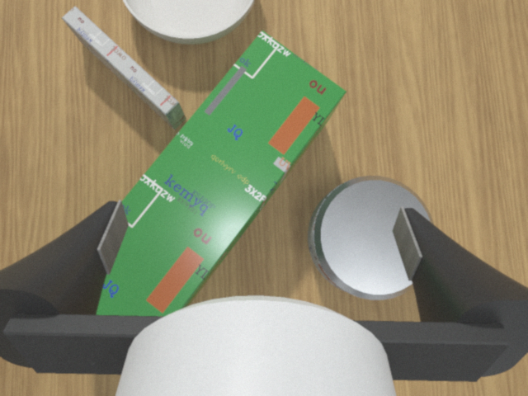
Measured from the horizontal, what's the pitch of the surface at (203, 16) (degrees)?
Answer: 0°
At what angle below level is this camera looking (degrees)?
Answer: 82°
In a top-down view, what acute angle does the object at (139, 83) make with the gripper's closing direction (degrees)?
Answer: 42°
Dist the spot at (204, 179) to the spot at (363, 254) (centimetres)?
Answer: 11.7 centimetres
